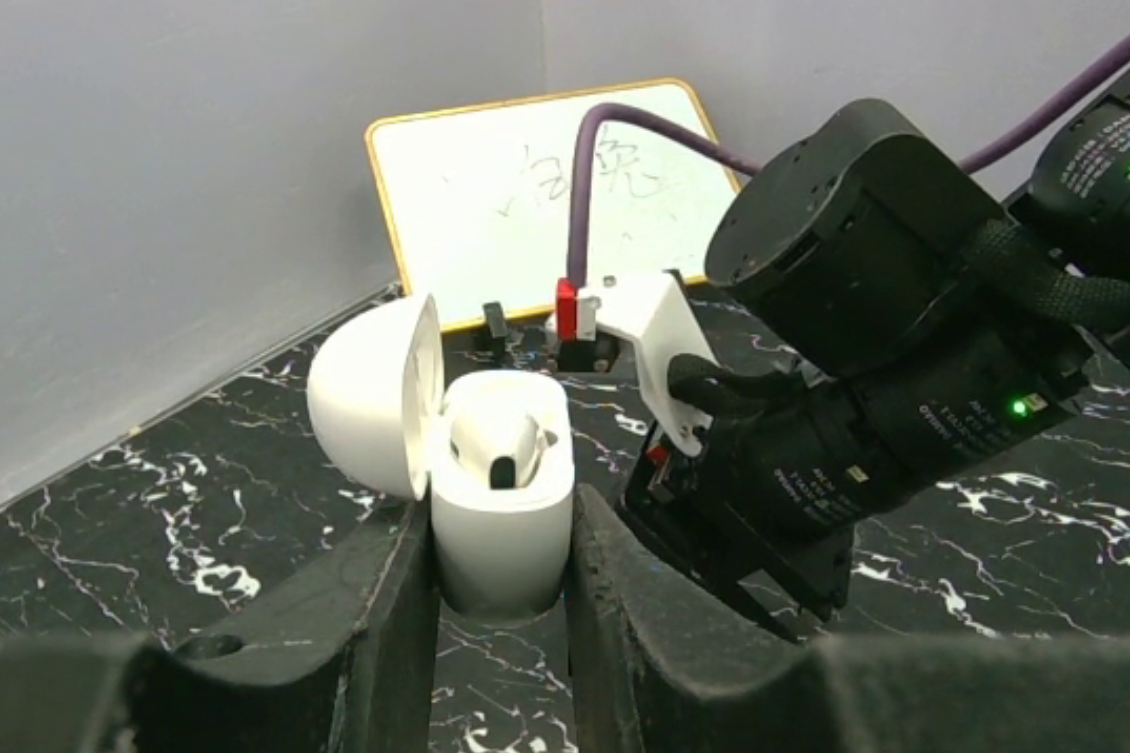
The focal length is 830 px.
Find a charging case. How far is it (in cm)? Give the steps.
Pixel: (482, 444)
Endpoints: (358, 318), (563, 564)
Size in the image = √((563 - 358)² + (564 - 318)²) = 320 px
Physical size ≈ 4.7 cm
Depth = focal length × physical size / size in the image = 830 × 4.7 / 320 = 12.2 cm
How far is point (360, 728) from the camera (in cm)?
7.2
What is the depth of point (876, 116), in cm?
22.5
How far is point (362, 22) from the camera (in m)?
0.687
